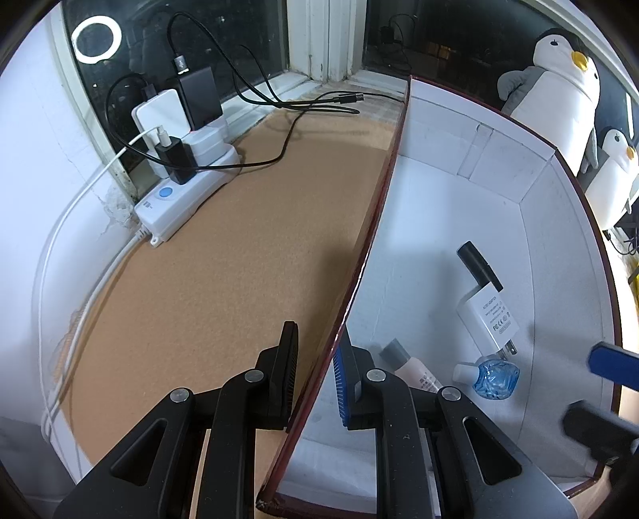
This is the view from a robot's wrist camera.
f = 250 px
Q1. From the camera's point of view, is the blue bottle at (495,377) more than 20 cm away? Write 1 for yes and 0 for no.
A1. 0

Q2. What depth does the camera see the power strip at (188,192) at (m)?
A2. It's 0.200 m away.

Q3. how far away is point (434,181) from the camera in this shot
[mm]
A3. Point (434,181) sits about 240 mm away.

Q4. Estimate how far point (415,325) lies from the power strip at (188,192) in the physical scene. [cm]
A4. Around 22.3 cm, point to point.

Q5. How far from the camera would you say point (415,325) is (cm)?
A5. Estimated at 16.5 cm.

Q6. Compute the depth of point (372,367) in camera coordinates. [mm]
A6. Close to 85 mm.

